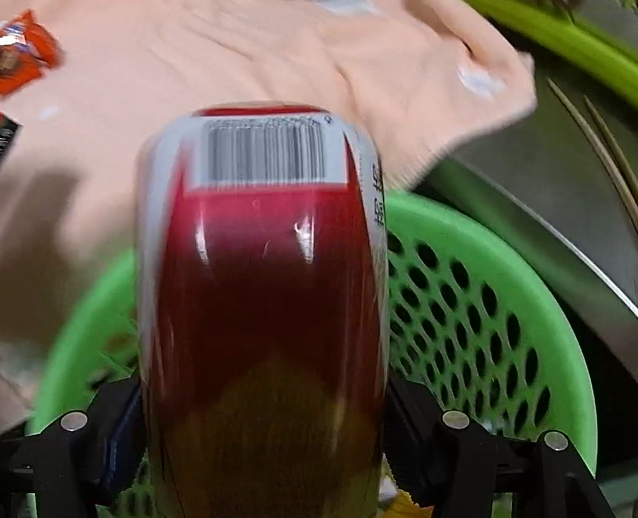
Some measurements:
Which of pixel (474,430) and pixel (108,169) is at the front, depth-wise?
Pixel (474,430) sits closer.
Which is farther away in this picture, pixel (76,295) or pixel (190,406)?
Probably pixel (76,295).
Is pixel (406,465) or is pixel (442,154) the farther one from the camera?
Pixel (442,154).
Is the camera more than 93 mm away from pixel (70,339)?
yep
